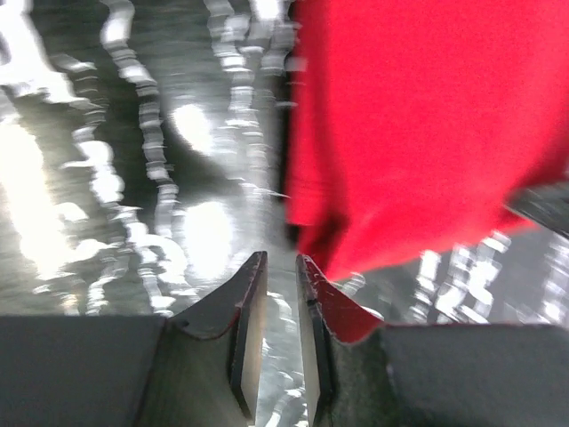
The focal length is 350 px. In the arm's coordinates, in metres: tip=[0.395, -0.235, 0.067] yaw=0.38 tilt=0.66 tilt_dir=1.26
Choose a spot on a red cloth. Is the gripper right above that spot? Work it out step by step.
Red cloth: pixel (431, 111)
Spot straight below the gripper: (239, 219)
Offset right in the picture ≈ 0.123 m
Offset up in the picture ≈ 0.057 m
Picture right, in the arm's axes = (cos(yaw), sin(yaw)) = (cos(0.38), sin(0.38)) = (0.929, 0.371)
Picture up, in the arm's axes = (-sin(yaw), cos(yaw)) = (-0.371, 0.929)
Move = offset right × picture right + offset up × picture up = 0.123 × (0.929, 0.371) + 0.057 × (-0.371, 0.929) = (0.093, 0.099) m
Goal = tip + move = (0.395, -0.235) + (0.093, 0.099) = (0.488, -0.136) m
Distance to move = √(0.093² + 0.099²) = 0.136 m
Lined up (within 0.02 m)? 0.136 ≥ 0.02, so no
